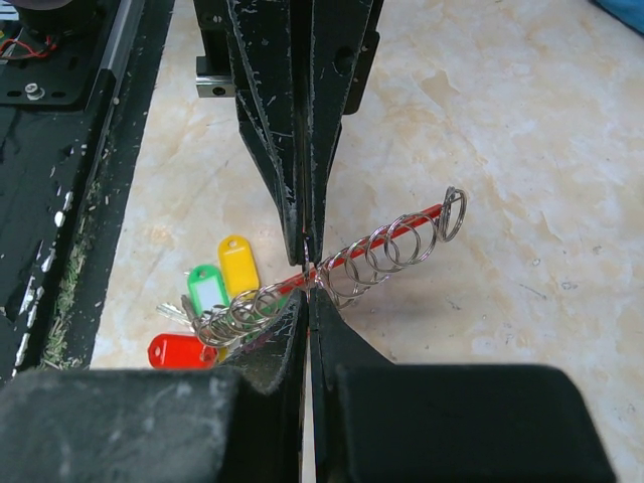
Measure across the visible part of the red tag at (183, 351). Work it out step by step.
Physical span ≈ 4.2 cm
Endpoints: (148, 351), (216, 351)
Apparent span = 216 − 148 = 68 px
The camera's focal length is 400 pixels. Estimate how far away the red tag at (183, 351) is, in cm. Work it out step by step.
Distance = focal length × physical span / apparent span = 400 × 4.2 / 68 = 24.7 cm
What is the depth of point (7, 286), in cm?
25.8
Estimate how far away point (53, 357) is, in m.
0.257
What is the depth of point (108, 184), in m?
0.313
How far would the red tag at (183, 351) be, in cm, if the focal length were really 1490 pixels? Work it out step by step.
Distance = focal length × physical span / apparent span = 1490 × 4.2 / 68 = 92.0 cm
